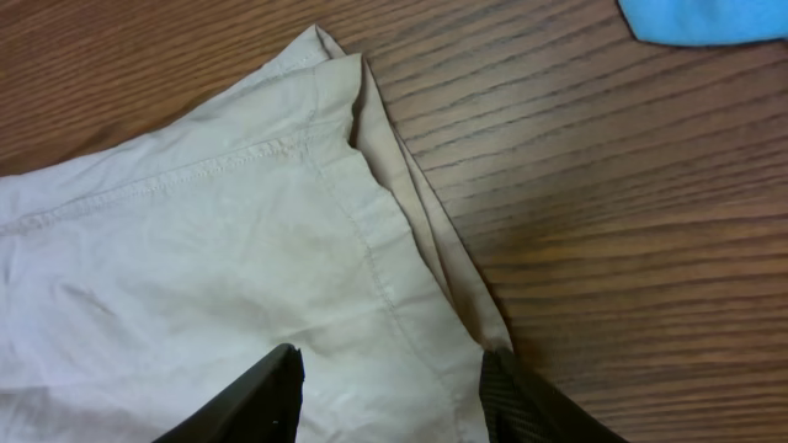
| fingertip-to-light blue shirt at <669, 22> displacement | Right 4.7 in, up 3.1 in, forward 4.7 in. |
